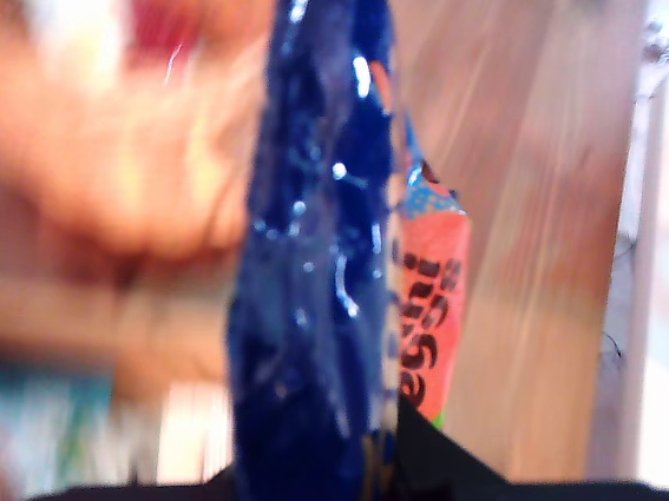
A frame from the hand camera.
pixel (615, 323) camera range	34.7 centimeters
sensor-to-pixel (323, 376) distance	6.8 centimeters
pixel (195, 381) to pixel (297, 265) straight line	23.4 centimeters
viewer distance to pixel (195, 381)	28.5 centimeters
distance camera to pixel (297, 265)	7.2 centimeters
